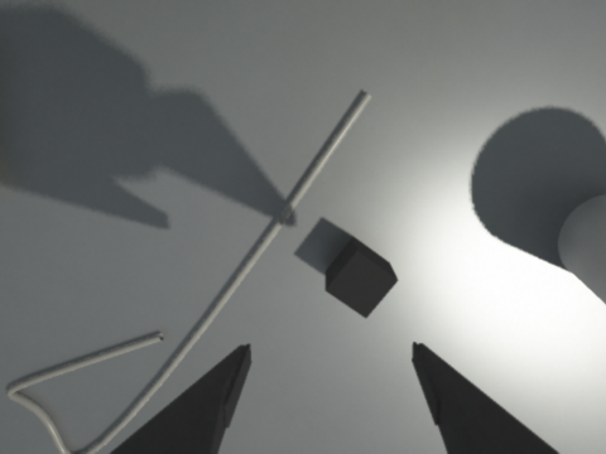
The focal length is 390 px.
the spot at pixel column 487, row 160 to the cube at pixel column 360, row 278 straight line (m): 0.102
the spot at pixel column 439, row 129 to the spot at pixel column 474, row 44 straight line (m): 0.047
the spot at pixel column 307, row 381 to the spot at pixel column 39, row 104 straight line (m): 0.230
